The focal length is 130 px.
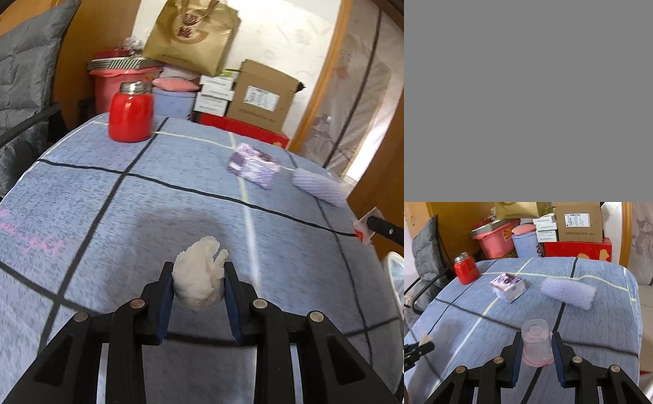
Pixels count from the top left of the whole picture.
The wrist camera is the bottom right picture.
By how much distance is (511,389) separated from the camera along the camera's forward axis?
0.14m

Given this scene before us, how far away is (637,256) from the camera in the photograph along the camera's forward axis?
74.4 cm

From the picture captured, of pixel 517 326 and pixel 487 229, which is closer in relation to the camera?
pixel 517 326

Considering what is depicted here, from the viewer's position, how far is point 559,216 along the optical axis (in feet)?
1.77

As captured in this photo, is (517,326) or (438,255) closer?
(517,326)

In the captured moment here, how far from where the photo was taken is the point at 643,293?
0.81 m

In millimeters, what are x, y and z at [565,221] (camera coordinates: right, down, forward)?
(186, -426, 545)

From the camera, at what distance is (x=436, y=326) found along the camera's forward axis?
0.28 metres

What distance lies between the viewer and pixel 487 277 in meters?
0.40

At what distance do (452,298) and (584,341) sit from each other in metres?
0.39

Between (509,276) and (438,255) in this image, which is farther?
(438,255)

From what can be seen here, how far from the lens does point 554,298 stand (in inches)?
10.00

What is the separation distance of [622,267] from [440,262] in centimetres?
73.6

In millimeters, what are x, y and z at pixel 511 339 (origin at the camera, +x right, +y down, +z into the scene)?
(-29, 61, 206)

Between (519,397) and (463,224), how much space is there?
3.075ft

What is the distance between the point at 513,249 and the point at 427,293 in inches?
25.00

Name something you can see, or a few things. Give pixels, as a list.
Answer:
- plastic cup (536, 342)

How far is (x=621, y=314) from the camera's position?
18.3 centimetres
